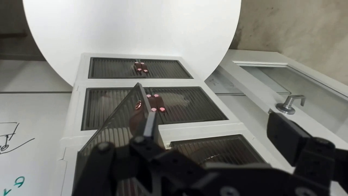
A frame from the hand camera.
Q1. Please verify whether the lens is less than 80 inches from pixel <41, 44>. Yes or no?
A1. yes

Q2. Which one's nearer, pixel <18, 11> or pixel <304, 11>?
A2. pixel <18, 11>

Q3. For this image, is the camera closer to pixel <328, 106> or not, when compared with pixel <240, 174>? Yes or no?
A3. no

